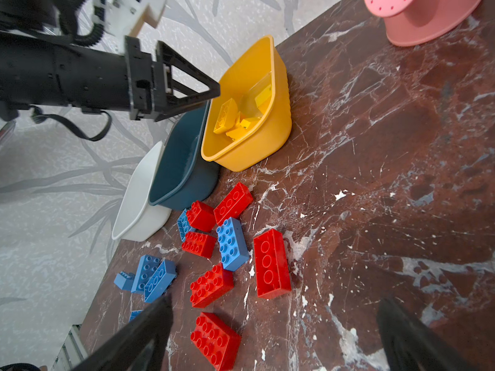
1. Looking at the blue brick at (230, 237), how wide is it? Don't use digits.
thirty-five millimetres
2. I'm trying to tell which is farther from the camera, the blue brick at (230, 237) or the yellow tub.
the yellow tub
